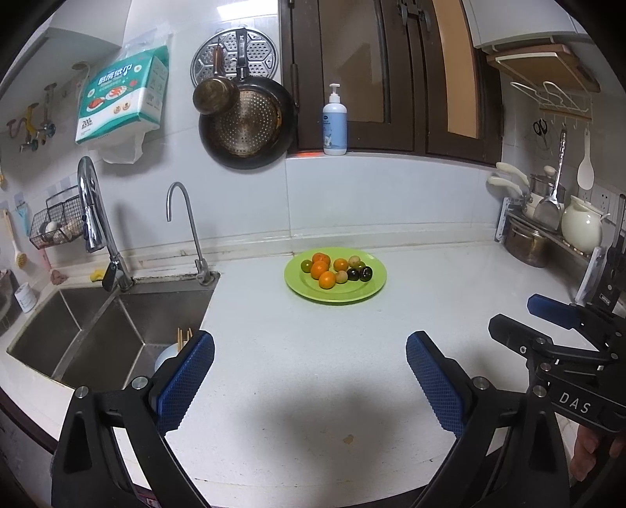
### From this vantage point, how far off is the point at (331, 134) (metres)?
~0.515 metres

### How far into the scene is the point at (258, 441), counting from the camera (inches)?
~8.8 inches

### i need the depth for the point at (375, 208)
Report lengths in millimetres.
~612 millimetres

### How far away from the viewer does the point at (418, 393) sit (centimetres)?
~26.6 centimetres

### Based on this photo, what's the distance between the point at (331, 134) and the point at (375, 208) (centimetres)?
~22.5 centimetres

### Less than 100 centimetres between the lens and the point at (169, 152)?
yes

